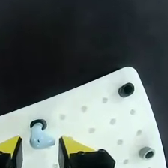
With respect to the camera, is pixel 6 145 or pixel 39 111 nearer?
pixel 6 145

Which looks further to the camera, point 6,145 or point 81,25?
point 81,25

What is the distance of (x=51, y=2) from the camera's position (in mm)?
165

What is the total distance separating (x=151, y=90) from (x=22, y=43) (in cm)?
14.1

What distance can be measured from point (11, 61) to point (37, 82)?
3.7cm

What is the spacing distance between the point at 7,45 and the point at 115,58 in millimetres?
113

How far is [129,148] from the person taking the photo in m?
0.132

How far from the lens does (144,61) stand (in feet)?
0.506

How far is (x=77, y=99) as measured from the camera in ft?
0.454

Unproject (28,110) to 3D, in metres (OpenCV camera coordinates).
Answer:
(-0.049, 0.024, 0.134)

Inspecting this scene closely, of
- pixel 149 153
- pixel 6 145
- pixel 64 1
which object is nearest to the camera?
pixel 6 145

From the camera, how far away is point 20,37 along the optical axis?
0.154m

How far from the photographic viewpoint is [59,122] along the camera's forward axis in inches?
5.26

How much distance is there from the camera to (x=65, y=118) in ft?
0.442

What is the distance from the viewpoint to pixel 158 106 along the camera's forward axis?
0.479 ft

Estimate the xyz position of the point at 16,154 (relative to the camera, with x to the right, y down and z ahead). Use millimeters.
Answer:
(-35, 39, 75)

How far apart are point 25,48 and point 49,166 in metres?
0.117
